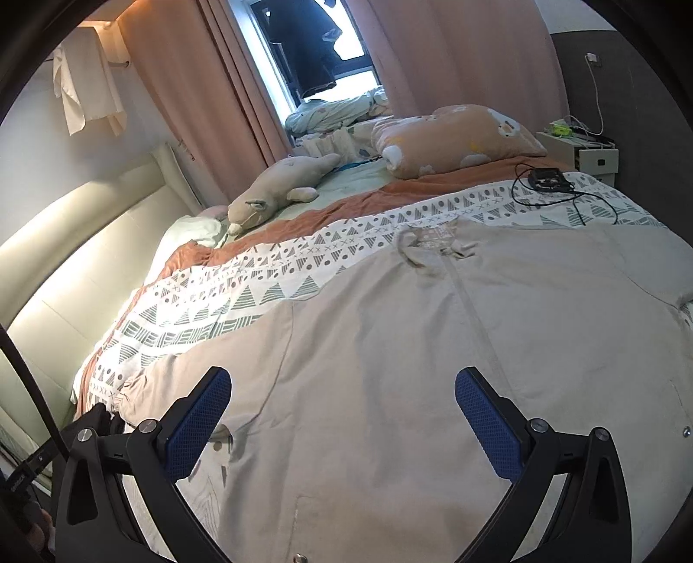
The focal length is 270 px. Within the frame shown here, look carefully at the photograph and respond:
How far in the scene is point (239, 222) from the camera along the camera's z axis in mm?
1017

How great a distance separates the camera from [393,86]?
1241mm

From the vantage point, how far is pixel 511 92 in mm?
1078

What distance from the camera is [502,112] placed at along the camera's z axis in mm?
1171

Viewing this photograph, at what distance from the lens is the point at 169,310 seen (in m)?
0.656

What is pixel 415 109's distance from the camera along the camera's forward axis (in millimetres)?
1308

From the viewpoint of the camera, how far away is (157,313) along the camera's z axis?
2.086 ft

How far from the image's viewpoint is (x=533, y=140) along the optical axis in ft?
2.192

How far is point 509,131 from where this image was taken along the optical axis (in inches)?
26.55
